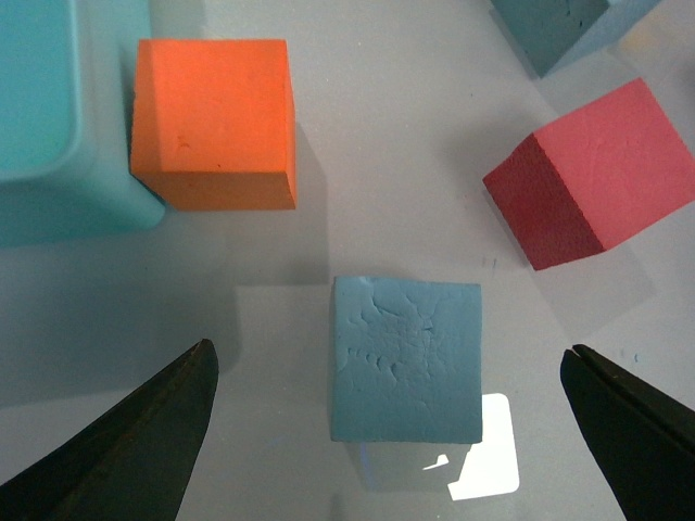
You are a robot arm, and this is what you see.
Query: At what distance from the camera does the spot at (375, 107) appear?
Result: 0.243m
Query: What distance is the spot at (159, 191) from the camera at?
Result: 0.187m
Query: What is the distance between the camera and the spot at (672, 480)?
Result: 0.072m
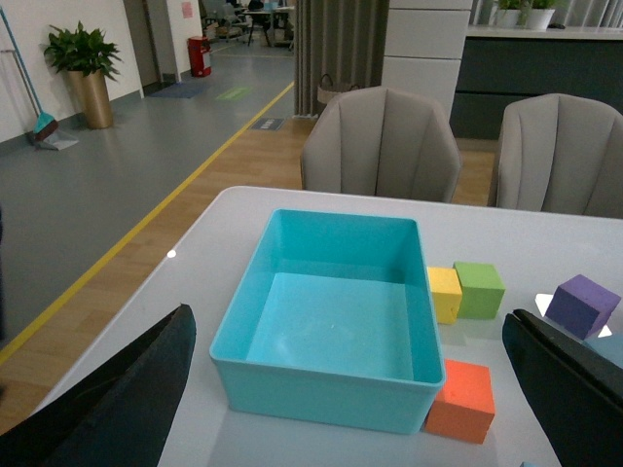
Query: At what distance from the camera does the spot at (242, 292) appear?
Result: 0.479m
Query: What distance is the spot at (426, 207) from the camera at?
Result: 0.923m
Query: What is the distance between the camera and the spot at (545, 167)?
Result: 0.989m
